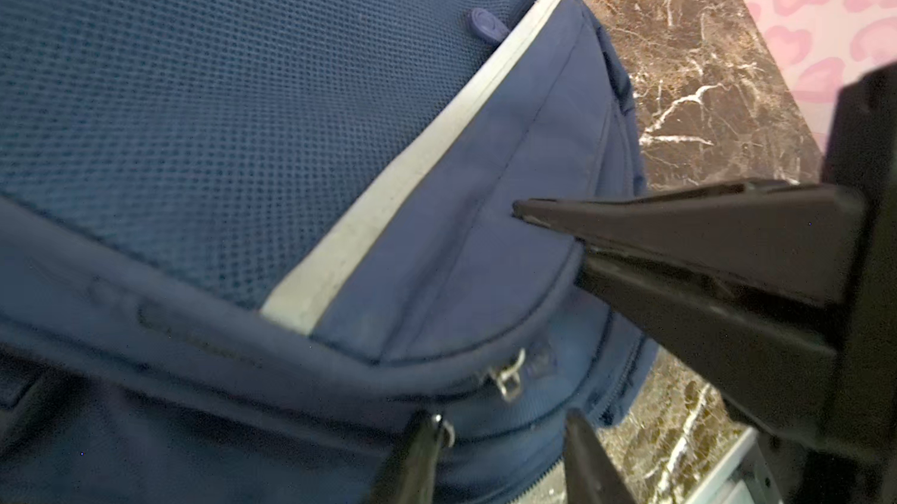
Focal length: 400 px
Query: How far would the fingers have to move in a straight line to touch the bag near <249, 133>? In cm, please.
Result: 9 centimeters
